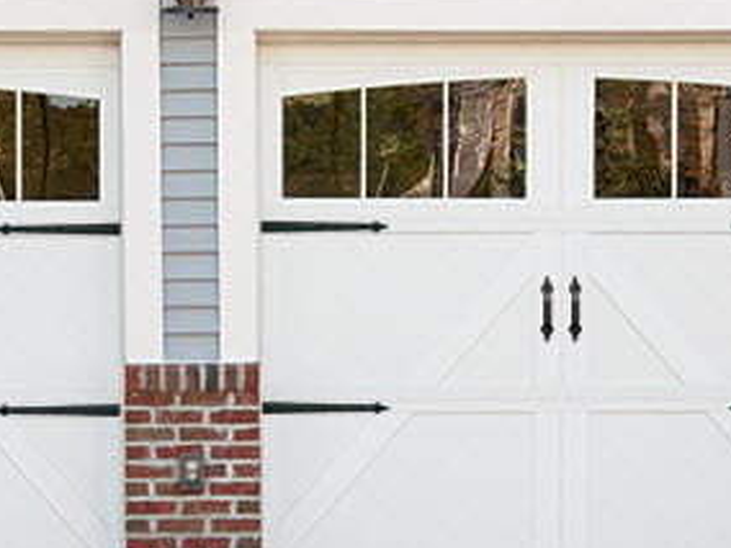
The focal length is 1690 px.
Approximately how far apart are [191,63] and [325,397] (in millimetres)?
1294

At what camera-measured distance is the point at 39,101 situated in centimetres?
595

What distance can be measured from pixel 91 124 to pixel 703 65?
86.7 inches

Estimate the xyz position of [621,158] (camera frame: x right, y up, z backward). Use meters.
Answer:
(0.92, 0.42, -6.22)

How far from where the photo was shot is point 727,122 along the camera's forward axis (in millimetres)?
6242

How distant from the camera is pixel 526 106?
6.16 metres

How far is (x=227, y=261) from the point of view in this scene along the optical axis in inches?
230

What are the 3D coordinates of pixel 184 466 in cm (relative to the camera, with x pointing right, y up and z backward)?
(-63, -67, -583)

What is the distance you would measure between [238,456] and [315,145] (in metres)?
1.14

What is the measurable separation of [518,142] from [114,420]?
5.77 ft

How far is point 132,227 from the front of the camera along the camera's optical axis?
19.1 feet

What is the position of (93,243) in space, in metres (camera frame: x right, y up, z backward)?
(-0.97, 0.11, -5.98)

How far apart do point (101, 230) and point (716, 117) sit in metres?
2.25

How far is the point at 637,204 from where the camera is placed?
621 centimetres

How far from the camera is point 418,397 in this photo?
243 inches

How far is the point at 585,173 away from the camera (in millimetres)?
6184

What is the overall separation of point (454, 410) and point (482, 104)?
1107 mm

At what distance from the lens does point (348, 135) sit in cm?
608
